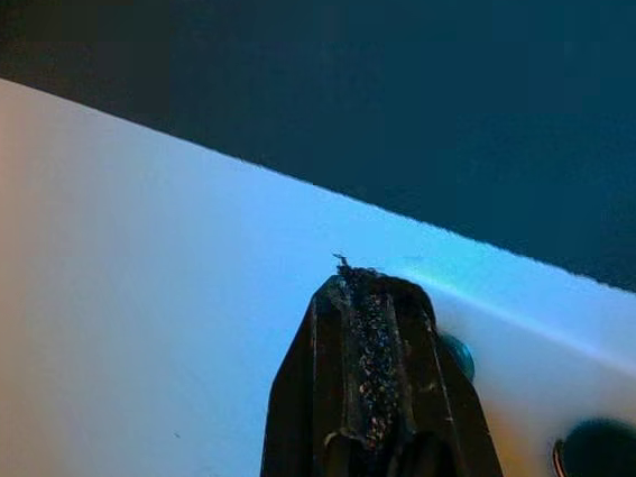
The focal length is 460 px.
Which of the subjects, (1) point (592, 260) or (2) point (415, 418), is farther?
(1) point (592, 260)

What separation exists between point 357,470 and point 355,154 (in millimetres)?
103

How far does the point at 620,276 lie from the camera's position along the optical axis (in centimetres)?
10.5

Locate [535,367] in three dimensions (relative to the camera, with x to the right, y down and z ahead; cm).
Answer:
(5.3, 3.1, 11.1)

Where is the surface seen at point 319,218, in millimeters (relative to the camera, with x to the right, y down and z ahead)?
(0, -7, 154)

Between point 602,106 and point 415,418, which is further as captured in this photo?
point 602,106

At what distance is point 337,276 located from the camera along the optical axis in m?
0.10

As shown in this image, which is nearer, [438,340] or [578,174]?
[438,340]

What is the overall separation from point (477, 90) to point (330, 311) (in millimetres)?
82

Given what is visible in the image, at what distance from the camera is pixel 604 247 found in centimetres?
10.8

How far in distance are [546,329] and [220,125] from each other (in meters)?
0.14

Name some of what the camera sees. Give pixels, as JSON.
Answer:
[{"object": "blue hook cap", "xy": [459, 357]}]

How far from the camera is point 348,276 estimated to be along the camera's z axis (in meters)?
0.10

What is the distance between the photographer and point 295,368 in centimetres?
7.6

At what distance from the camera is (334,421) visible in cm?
6.6

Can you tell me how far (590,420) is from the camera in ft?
0.34

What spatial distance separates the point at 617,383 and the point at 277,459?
8.1 cm

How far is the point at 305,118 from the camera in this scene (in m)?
0.16
